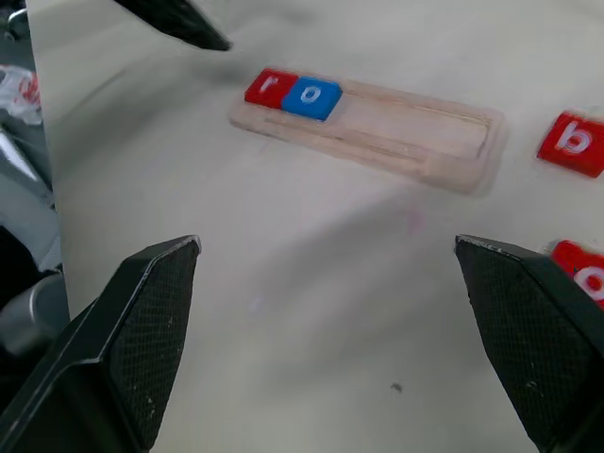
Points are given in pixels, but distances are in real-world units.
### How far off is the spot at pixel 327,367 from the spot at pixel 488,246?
roughly 4.0 inches

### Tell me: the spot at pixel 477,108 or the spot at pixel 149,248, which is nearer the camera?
The spot at pixel 149,248, I think.

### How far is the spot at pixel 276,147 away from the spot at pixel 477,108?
Around 4.9 inches, point to point.

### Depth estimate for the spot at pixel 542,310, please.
I'd say 2.7 inches.

